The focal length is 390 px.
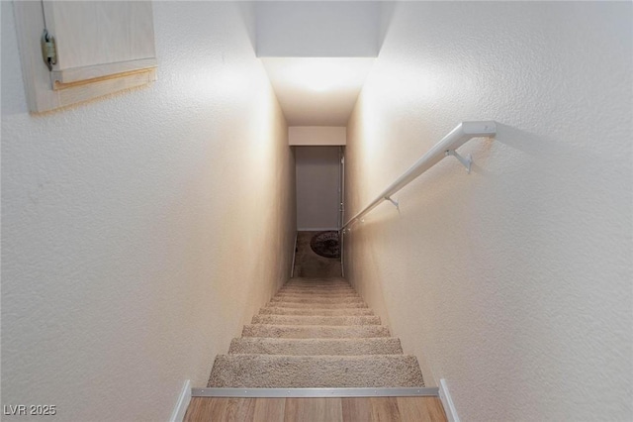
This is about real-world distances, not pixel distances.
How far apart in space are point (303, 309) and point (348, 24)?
2.19 meters

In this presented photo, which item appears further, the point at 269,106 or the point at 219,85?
the point at 269,106

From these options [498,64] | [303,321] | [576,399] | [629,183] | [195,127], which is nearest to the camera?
[629,183]

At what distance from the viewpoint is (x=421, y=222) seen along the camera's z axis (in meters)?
1.61

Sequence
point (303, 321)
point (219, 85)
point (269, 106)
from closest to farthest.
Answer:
point (219, 85), point (303, 321), point (269, 106)

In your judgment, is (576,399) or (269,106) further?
(269,106)

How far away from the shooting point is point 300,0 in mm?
2824

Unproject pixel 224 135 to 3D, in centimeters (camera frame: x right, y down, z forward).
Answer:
(-43, -35, 185)

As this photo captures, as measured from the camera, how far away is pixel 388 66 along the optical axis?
2.40m

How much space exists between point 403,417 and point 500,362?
55 centimetres

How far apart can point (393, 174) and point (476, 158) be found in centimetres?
112

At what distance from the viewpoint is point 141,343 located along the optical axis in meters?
1.02

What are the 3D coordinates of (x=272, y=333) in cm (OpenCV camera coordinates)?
(-25, 71, 228)

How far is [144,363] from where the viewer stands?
3.44ft

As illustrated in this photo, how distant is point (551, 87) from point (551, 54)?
2.5 inches

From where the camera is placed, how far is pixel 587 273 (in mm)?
647

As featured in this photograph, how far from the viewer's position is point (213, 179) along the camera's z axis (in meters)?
1.65

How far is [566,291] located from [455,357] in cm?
65

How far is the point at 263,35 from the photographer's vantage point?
2848 mm

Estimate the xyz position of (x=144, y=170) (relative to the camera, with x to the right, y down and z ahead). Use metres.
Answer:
(-0.44, -0.10, 1.02)

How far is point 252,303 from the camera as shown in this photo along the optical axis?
8.82 ft

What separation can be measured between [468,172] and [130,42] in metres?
0.94

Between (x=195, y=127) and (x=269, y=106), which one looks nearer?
(x=195, y=127)
